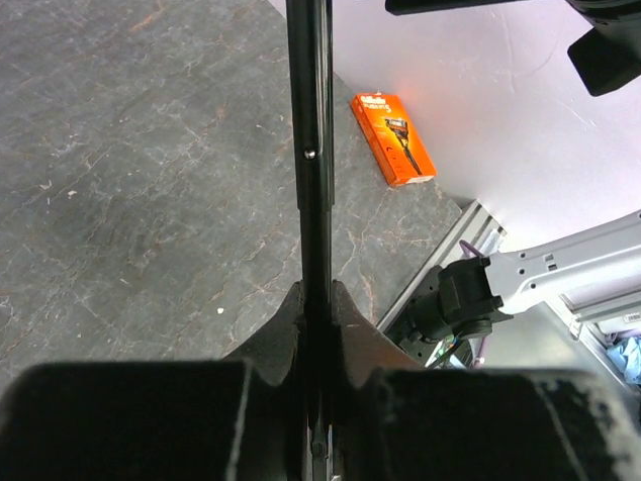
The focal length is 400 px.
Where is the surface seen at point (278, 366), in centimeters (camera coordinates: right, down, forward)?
(-0.8, 2.4, 7.5)

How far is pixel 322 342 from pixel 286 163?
500 mm

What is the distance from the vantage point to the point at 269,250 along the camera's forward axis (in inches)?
20.00

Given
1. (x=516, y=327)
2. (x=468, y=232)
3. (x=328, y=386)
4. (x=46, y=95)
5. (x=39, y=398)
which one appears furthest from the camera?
(x=468, y=232)

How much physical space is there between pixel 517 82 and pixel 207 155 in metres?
0.480

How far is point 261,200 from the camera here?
535mm

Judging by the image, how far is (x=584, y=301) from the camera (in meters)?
0.730

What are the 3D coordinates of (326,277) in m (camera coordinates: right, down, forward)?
(0.001, 0.009, 0.101)

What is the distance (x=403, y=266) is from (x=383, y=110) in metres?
0.295

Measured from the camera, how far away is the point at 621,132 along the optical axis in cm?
56.2

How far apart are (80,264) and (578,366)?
30.63 inches

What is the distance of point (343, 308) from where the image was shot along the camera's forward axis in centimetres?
11.5

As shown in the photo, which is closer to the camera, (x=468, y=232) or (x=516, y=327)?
(x=516, y=327)

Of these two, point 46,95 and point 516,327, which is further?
point 516,327

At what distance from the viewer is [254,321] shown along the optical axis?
45.8 cm

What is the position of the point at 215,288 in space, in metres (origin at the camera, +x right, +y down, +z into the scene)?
(-0.120, 0.055, 0.454)

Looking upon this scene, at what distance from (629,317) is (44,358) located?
88.2cm

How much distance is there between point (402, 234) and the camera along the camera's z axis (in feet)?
2.067

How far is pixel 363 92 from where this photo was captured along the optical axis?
2.520ft

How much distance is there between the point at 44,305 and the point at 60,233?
7.6cm

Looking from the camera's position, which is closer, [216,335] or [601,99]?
[216,335]

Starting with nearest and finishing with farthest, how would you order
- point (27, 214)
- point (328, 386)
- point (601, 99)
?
point (328, 386) → point (27, 214) → point (601, 99)

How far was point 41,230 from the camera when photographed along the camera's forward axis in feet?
1.307
